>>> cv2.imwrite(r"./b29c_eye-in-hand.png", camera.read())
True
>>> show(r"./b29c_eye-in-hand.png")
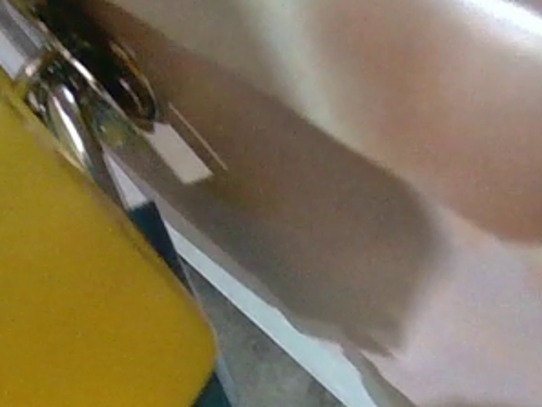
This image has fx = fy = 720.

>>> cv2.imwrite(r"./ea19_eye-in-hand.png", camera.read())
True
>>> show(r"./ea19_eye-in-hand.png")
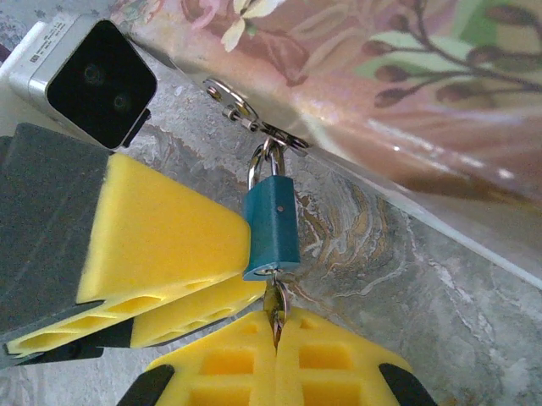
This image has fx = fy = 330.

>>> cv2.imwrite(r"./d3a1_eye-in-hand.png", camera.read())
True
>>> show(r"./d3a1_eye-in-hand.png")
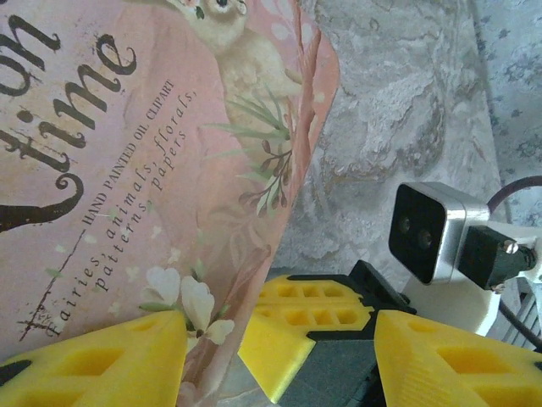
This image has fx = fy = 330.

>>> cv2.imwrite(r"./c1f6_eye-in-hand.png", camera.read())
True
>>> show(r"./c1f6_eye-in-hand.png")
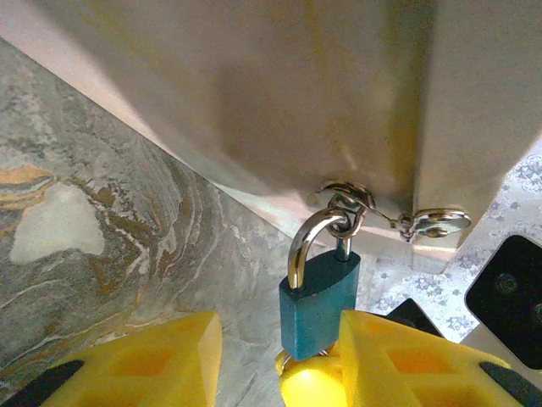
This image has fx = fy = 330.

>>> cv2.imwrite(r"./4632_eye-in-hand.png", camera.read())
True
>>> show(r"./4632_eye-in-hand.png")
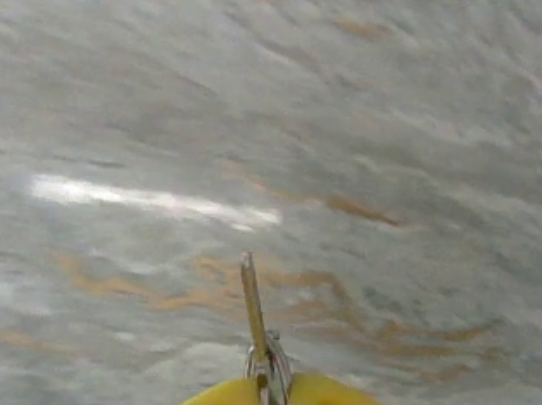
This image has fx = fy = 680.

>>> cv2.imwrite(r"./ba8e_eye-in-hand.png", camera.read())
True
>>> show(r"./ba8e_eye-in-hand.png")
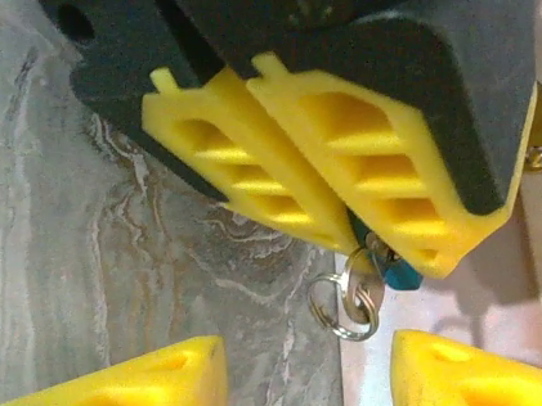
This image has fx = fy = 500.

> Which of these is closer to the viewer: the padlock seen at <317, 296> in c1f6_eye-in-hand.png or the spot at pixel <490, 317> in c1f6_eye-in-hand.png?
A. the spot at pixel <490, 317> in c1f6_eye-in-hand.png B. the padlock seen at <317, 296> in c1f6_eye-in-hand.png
B
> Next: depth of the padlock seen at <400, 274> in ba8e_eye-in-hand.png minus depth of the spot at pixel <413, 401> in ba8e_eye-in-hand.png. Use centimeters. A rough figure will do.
2 cm
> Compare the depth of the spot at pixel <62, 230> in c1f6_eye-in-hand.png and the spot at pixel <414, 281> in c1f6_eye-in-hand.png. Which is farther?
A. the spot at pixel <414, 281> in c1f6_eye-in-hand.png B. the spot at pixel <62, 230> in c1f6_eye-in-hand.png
A
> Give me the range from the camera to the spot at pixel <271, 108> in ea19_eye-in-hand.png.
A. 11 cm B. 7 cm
B
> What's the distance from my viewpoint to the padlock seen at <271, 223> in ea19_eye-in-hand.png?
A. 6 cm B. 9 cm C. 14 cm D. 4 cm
B
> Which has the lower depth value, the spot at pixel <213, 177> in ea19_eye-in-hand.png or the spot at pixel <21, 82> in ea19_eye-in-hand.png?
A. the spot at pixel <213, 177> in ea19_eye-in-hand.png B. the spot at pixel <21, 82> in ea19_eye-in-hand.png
B
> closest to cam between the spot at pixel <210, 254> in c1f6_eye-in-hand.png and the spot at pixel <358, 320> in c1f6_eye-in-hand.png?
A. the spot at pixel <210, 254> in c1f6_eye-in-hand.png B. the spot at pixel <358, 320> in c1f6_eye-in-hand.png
B
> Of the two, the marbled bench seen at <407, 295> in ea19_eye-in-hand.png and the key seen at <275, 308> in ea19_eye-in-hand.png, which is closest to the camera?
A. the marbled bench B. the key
B
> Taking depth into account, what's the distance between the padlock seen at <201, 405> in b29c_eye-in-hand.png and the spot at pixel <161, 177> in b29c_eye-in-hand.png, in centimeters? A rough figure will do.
3 cm
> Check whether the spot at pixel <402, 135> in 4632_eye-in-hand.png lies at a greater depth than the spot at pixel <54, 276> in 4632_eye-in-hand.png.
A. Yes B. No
B
